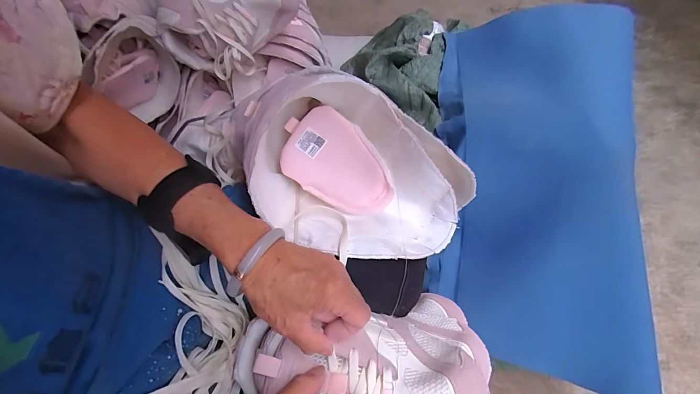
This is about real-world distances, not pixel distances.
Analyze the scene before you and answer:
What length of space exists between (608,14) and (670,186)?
1.484 ft

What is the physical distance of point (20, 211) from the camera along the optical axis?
210 millimetres

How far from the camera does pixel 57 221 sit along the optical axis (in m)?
0.234

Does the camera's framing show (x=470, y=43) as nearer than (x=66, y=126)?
No

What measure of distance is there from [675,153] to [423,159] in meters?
0.927

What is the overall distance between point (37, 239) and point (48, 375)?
0.324ft

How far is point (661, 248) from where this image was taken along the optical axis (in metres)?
0.747

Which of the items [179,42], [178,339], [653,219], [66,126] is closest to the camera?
[66,126]

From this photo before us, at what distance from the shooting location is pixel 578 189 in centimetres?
51.9

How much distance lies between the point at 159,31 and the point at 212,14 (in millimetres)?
101

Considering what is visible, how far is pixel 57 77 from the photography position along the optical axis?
23.9 centimetres

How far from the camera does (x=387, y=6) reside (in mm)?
1101

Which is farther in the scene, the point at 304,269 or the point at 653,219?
the point at 653,219

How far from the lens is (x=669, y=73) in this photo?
3.120 feet

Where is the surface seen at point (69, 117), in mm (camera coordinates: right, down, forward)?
(-219, -62, 263)

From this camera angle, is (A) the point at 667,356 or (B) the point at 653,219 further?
(B) the point at 653,219

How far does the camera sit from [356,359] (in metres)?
0.302

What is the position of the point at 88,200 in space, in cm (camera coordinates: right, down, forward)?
(-21.2, 0.3, 27.4)

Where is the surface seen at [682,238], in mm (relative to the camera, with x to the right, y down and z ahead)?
(748, 94, 759)

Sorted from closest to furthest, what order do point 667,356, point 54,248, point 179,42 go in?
point 54,248 → point 179,42 → point 667,356

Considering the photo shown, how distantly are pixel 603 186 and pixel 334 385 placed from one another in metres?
0.495

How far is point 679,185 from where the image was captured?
0.816m

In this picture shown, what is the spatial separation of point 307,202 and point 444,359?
0.204 metres
